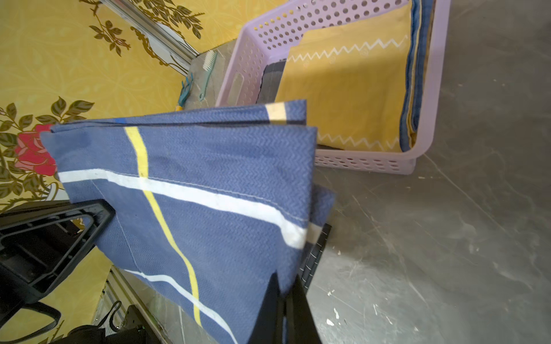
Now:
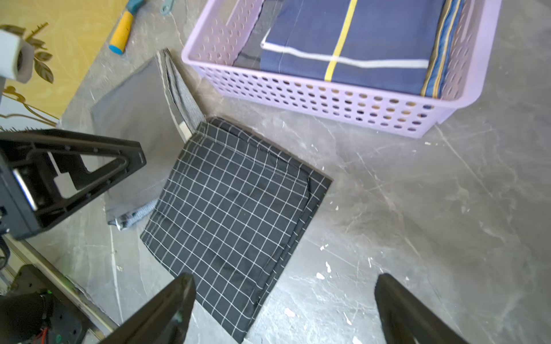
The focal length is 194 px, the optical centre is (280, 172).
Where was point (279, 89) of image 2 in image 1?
hidden
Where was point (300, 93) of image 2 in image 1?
hidden
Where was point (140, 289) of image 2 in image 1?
[196, 328]
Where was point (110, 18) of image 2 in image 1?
[170, 111]
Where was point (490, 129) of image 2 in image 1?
[492, 152]
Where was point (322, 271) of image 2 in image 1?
[332, 317]
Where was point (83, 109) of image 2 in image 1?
hidden
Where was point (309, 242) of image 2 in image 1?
[317, 287]
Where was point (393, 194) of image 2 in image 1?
[392, 236]
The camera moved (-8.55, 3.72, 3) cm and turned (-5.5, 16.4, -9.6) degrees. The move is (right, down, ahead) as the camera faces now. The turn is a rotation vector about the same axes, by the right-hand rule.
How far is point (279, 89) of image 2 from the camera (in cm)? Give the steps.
Match in image 1: hidden, so can't triangulate
Depth ≈ 24.2 cm
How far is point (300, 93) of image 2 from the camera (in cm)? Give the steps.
Match in image 1: hidden, so can't triangulate
Depth ≈ 23.3 cm
